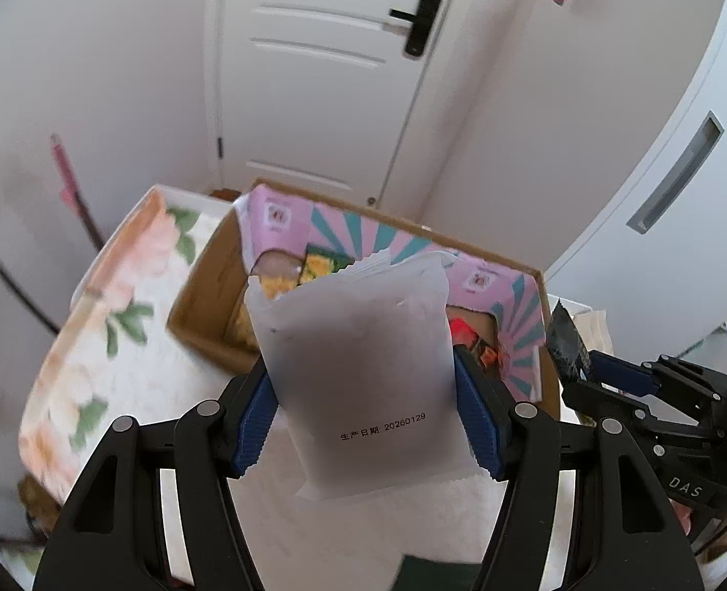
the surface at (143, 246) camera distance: 31.9 cm
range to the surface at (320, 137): 108.4 cm
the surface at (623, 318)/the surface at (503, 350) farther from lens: the surface at (623, 318)
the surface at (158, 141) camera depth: 80.4 cm
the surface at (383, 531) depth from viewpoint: 22.7 cm
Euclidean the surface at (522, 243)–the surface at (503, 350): 22.6 cm
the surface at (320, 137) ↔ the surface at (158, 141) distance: 61.3 cm
